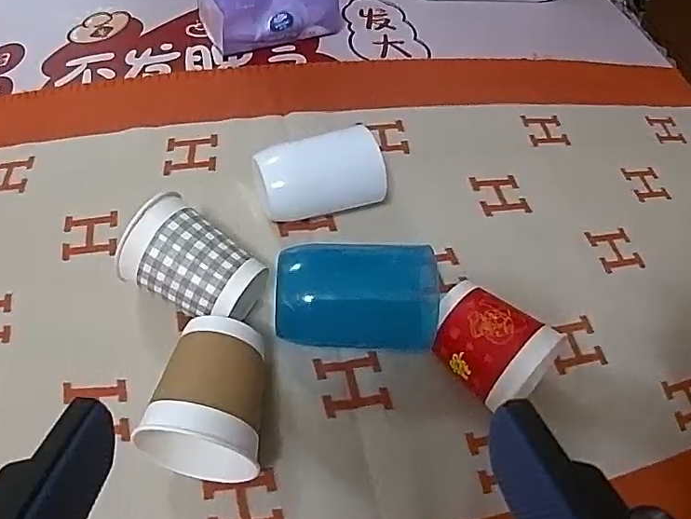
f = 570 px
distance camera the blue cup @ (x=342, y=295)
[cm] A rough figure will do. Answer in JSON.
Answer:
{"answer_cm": 36}
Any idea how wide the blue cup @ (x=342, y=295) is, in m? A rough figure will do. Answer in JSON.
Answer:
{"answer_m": 0.07}
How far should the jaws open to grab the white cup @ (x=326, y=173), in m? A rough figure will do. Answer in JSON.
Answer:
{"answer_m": 0.06}
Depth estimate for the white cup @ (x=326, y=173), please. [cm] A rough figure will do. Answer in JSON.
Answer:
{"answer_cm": 43}
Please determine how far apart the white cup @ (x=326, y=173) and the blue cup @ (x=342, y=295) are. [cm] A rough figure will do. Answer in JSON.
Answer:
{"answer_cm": 11}
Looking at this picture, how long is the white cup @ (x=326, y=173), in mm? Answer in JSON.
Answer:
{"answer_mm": 94}
